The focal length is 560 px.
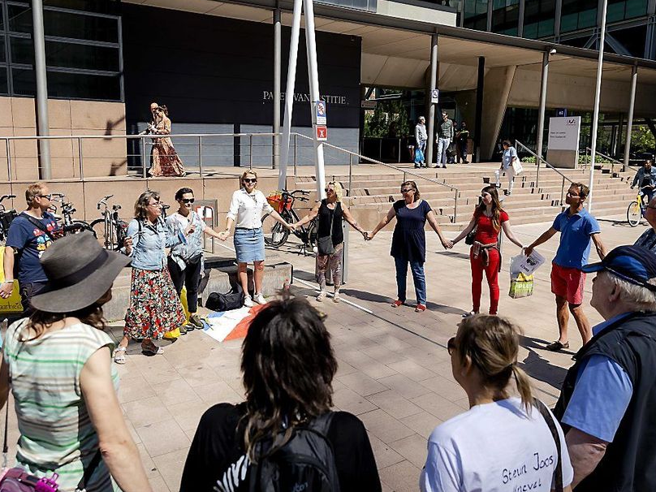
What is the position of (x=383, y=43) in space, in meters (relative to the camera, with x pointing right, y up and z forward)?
(2.19, 8.00, 22.32)

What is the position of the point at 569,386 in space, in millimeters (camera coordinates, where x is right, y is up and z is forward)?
(1007, -588, 2374)

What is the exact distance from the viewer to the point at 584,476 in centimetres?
227

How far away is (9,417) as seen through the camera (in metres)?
4.82

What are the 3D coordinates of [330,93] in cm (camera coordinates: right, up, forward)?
(7, 580, 2148)

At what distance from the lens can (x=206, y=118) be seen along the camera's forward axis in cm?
1851

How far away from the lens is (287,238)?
1244 centimetres

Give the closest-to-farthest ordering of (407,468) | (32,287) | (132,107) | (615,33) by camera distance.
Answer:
(407,468) → (32,287) → (132,107) → (615,33)

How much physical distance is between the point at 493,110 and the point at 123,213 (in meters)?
21.5

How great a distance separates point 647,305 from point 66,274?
243 centimetres

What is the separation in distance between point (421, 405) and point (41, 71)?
11.7m

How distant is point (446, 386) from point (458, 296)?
357 centimetres

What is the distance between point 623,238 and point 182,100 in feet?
44.8

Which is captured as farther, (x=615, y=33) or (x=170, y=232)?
(x=615, y=33)

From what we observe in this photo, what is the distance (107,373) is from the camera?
208 cm

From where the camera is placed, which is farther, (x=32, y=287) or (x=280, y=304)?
(x=32, y=287)

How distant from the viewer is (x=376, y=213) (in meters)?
14.8

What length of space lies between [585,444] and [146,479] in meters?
1.70

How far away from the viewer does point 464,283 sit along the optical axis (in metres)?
9.92

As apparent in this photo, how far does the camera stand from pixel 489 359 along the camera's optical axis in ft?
6.66

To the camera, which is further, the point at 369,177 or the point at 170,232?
the point at 369,177

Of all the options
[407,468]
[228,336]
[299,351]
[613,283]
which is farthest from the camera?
[228,336]

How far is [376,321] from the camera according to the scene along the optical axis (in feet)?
25.4
